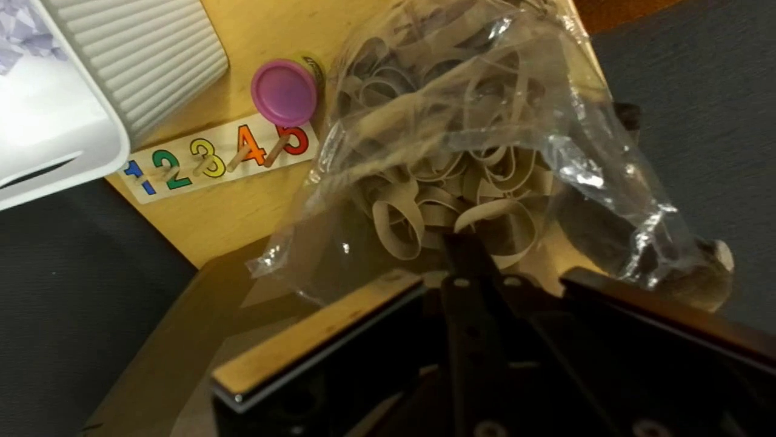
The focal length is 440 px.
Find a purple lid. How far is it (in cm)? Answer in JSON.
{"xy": [284, 91], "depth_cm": 33.4}
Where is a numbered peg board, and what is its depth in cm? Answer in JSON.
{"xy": [214, 144], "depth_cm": 41.6}
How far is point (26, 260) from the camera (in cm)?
43.5
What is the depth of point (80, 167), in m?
0.284
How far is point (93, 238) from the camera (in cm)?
48.7
